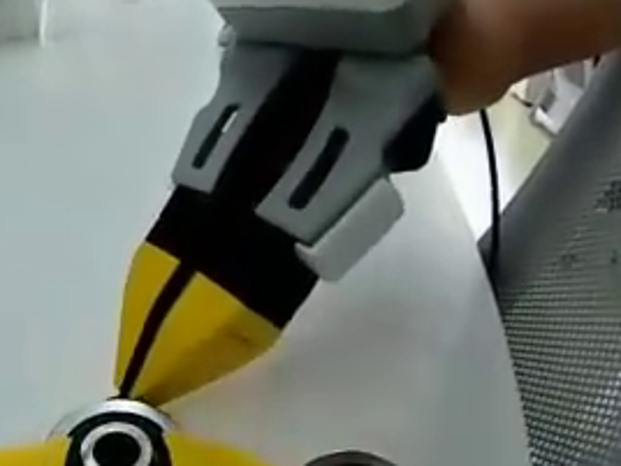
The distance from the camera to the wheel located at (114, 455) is 118 millimetres.
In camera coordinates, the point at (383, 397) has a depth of 178 millimetres.
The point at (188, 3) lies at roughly 1073 millimetres from the camera.
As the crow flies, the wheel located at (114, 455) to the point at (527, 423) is 163 millimetres.
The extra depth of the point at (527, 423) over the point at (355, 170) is 51 millimetres.
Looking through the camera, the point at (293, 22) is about 139 millimetres away.
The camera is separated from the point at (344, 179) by 134 millimetres.
